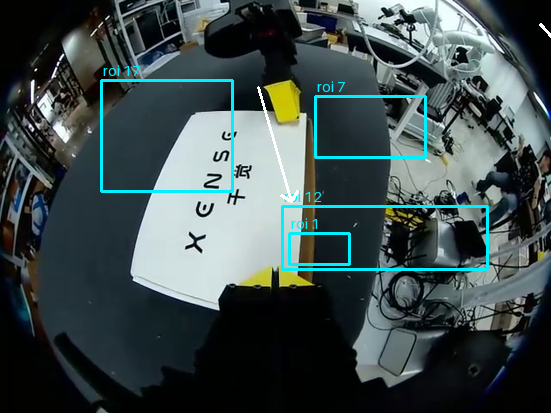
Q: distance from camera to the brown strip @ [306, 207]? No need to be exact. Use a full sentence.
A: From the viewpoint of this photo, the brown strip @ [306, 207] is 14 cm away.
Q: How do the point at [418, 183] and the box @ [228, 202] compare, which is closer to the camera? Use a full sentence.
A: Of the point at [418, 183] and the box @ [228, 202], the one in front from the camera's view is the box @ [228, 202].
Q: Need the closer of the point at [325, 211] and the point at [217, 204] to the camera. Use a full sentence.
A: In the depth comparison of the point at [325, 211] and the point at [217, 204], the closer one is the point at [217, 204].
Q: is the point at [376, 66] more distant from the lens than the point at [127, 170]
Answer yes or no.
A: yes
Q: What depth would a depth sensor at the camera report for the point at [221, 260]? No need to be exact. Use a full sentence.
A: In this image, the depth of the point at [221, 260] is roughly 11 cm.
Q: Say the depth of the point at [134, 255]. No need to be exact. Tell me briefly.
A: The point at [134, 255] is at a depth of 11 cm.
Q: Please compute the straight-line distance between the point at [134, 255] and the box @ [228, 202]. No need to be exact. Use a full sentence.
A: Taking depth into account, the point at [134, 255] and the box @ [228, 202] are 10 cm apart.
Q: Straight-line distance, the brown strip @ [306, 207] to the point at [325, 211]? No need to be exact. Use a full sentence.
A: The real-world distance between the brown strip @ [306, 207] and the point at [325, 211] is approximately 5 cm.
